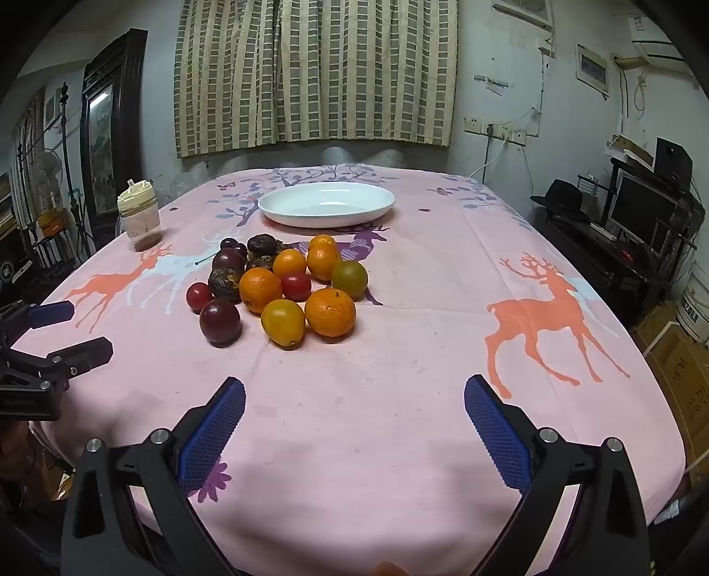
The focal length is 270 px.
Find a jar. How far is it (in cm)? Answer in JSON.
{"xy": [136, 203], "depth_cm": 34.7}
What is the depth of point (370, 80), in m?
0.91
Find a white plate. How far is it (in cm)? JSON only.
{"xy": [318, 204], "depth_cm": 53.5}
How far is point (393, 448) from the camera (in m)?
0.15
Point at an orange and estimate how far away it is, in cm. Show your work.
Location: (331, 313)
Opposite edges: (305, 312), (355, 312)
Apparent size = 355 - 305 = 50 px
Real size ≈ 4.2 cm
Distance = focal length × real size / apparent size = 270 × 4.2 / 50 = 22.7 cm
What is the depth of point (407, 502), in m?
0.12
